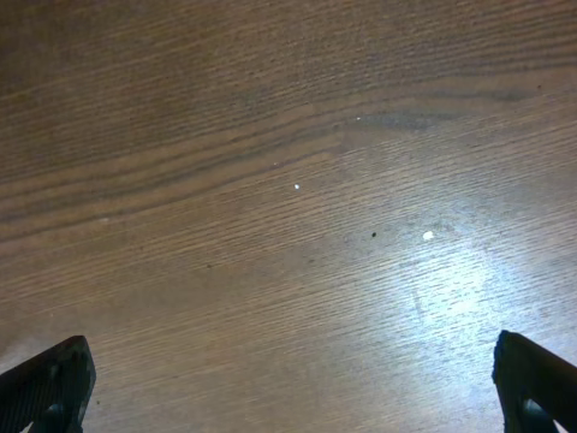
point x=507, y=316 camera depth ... 9.5 in
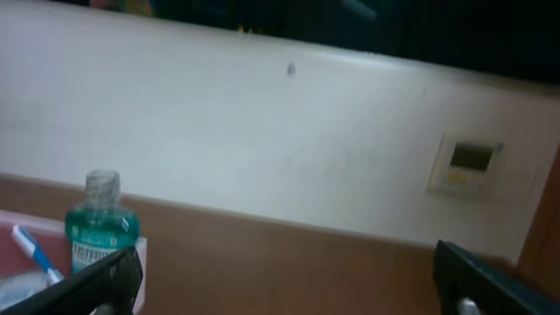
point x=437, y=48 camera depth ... 22.0 in
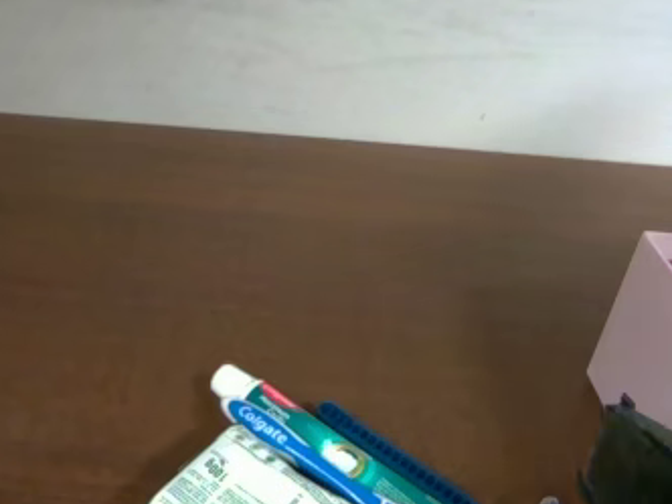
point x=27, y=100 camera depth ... 23.6 in
